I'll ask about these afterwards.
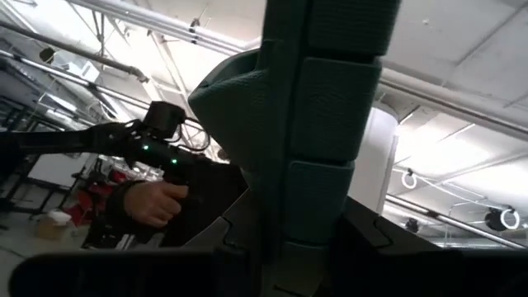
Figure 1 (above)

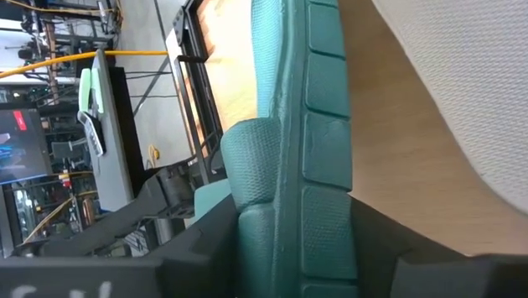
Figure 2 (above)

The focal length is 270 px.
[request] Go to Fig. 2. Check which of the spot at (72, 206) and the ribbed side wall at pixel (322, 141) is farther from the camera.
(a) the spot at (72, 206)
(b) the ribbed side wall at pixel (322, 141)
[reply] a
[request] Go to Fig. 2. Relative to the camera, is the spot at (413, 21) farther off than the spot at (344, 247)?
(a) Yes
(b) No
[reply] a
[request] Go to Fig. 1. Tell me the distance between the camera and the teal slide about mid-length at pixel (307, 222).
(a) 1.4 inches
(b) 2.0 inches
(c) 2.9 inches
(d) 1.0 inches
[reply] c
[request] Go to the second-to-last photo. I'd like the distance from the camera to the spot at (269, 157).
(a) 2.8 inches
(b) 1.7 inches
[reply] a
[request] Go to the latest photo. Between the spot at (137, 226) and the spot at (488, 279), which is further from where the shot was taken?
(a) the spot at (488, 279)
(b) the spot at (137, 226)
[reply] b
